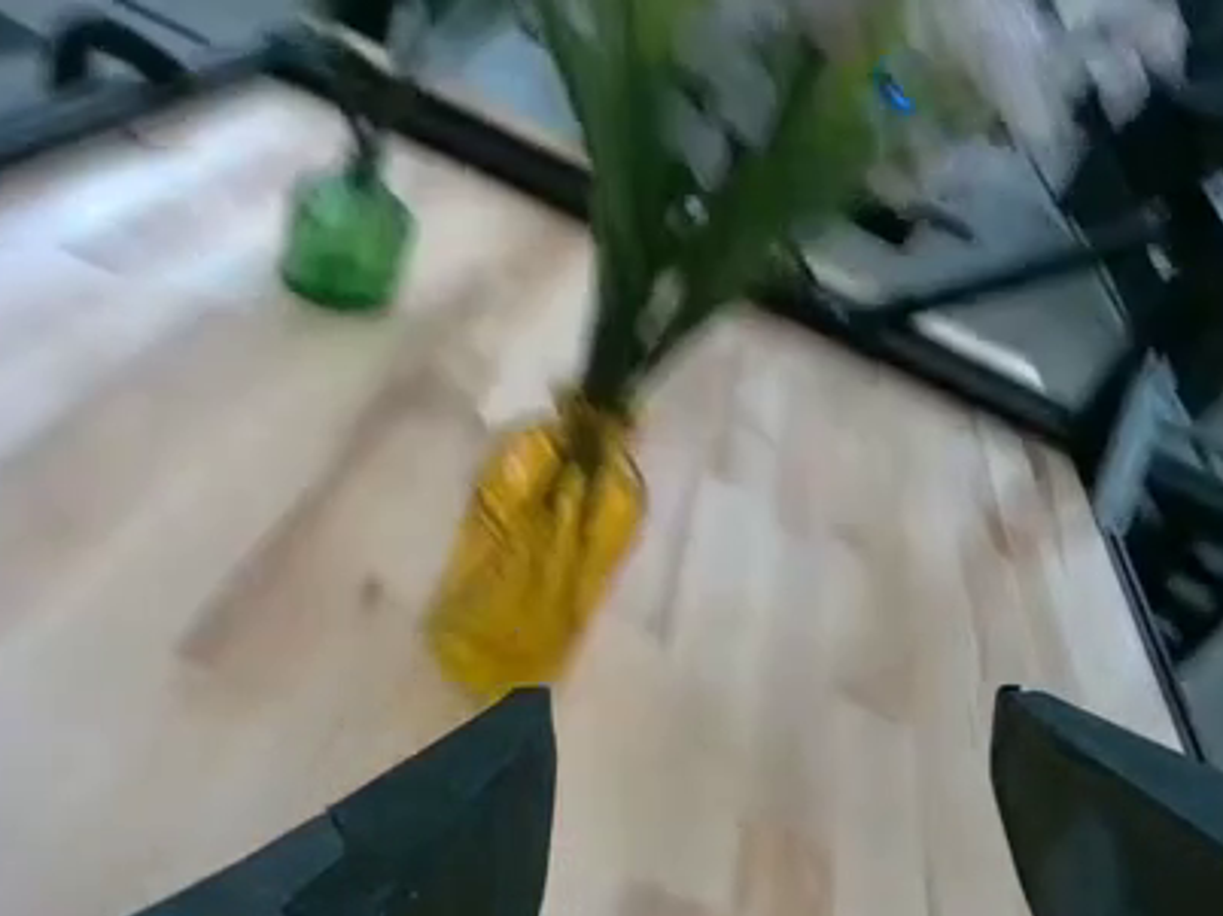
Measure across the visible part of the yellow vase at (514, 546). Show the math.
Real span ≈ 5.8 cm
Edges: (461, 527), (610, 581)
Span in pixels = √((610 - 461)² + (581 - 527)²) = 158 px
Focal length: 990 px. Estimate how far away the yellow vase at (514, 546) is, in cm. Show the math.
Depth = focal length · real span / span in pixels = 990 · 5.8 / 158 = 36.3 cm
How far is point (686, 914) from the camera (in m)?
0.359
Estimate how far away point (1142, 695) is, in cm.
60.4
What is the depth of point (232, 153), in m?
0.617
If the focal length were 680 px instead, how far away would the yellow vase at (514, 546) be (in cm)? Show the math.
Depth = focal length · real span / span in pixels = 680 · 5.8 / 158 = 25.0 cm
